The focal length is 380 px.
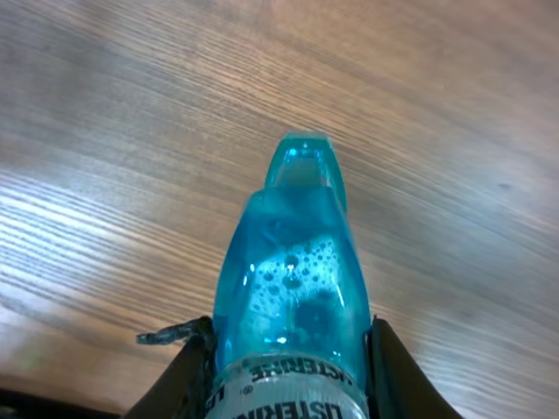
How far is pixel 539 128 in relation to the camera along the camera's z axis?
304 mm

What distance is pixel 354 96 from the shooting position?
0.954 feet

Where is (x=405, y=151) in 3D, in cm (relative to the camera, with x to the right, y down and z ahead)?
(10.5, -4.8, 30.8)

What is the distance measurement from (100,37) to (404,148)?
24.3 centimetres

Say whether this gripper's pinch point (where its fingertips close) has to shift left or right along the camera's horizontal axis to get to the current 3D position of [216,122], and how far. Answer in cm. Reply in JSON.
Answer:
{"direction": "left", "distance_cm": 5.2}

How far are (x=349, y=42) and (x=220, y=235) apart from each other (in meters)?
0.187

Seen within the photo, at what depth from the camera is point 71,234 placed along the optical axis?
1.071 ft

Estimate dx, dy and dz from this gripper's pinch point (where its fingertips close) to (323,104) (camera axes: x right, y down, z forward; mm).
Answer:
(31, -116, 197)

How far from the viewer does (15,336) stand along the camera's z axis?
1.192 feet

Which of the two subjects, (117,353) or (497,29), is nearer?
(497,29)

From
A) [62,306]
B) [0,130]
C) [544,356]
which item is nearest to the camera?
[0,130]

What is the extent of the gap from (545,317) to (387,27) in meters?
0.330

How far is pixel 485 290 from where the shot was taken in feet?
1.184

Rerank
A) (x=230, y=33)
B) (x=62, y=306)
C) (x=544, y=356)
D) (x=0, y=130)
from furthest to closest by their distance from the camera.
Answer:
(x=544, y=356)
(x=62, y=306)
(x=0, y=130)
(x=230, y=33)

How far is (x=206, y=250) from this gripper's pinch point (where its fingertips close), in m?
0.250

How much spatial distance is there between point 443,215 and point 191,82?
0.238 metres

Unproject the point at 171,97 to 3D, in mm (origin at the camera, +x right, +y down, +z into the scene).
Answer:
(-81, -85, 288)

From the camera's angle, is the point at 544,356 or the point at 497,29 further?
the point at 544,356

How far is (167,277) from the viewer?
0.345m

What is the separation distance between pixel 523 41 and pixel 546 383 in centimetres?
37.0

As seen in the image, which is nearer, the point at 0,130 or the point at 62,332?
the point at 0,130

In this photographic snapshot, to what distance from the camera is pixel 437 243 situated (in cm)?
34.0

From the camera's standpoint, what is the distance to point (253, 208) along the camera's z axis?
88 millimetres

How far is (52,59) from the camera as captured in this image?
276 millimetres

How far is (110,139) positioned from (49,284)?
0.150 metres

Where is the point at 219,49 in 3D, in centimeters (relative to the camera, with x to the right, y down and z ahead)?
(-4.3, -11.7, 27.7)

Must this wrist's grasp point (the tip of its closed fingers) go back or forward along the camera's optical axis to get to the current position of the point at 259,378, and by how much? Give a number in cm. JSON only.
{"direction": "back", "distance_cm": 2.6}
